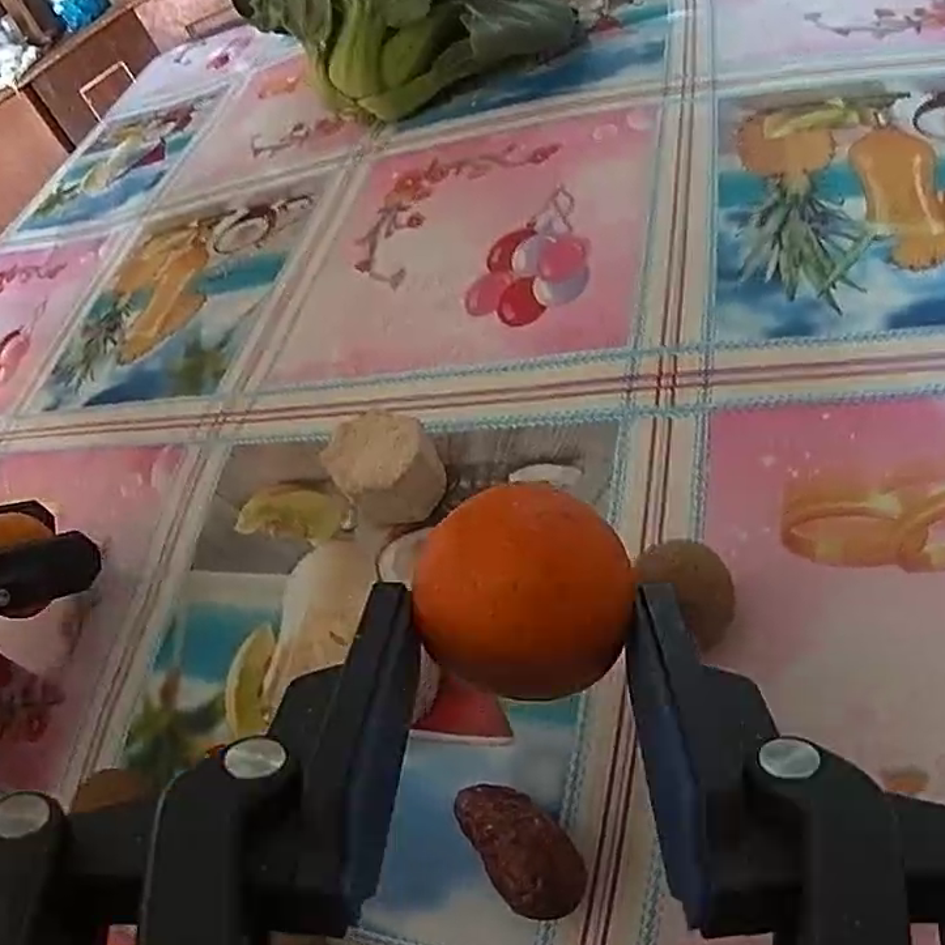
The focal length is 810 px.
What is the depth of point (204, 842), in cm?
6.2
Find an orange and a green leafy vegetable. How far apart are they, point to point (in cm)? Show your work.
Orange: pixel (519, 578), depth ≈ 10.3 cm
Green leafy vegetable: pixel (396, 17), depth ≈ 30.7 cm
Gap in the image plane ≈ 18.9 cm
Depth gap = 30.7 − 10.3 = 20.4 cm
Straight-line distance = √(gap in the image plane² + depth gap²) = √(18.9² + 20.4²) = 27.8 cm
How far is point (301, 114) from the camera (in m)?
0.392
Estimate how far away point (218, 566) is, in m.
0.209
